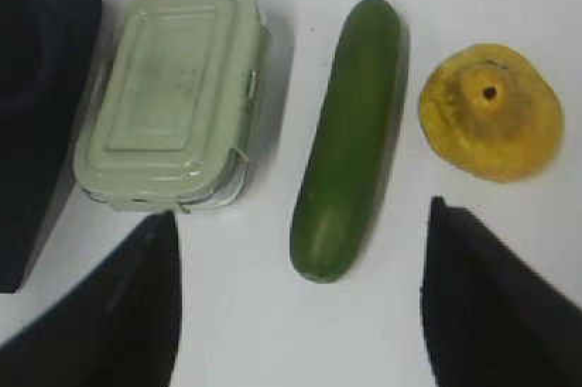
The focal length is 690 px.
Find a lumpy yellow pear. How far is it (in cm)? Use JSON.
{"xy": [492, 116], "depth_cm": 32.0}
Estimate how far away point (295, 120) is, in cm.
44.5
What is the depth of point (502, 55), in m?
0.356
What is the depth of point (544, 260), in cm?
35.9
